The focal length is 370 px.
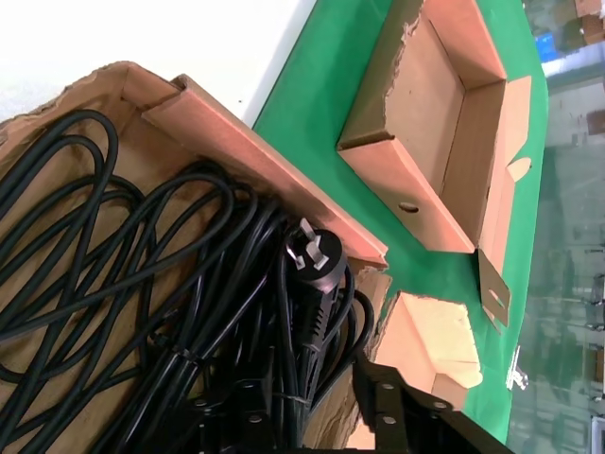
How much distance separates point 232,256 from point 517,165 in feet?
1.813

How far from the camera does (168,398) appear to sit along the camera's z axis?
172mm

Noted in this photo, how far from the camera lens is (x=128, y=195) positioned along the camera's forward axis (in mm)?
187

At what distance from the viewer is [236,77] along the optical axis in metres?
0.250

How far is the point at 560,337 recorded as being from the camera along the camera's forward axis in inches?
118.22

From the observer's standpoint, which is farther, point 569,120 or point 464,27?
point 569,120

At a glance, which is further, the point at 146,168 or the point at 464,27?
the point at 464,27

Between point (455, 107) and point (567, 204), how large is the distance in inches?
146.78

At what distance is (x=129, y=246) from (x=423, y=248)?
30.0 cm

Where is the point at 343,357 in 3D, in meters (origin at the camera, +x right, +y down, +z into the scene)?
(0.027, 0.087, 0.249)

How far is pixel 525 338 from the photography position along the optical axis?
8.256 feet

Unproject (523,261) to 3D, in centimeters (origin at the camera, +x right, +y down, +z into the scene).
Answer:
(36.9, 5.6, 61.9)

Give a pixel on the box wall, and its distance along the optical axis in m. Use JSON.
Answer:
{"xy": [237, 124], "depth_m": 0.181}

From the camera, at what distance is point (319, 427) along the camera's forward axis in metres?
0.244

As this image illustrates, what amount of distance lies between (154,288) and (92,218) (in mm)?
51

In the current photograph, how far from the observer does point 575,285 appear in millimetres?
3390

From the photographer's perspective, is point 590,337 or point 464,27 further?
point 590,337

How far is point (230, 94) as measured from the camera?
0.246 meters

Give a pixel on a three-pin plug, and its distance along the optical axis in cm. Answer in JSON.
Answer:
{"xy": [317, 260], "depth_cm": 21.4}
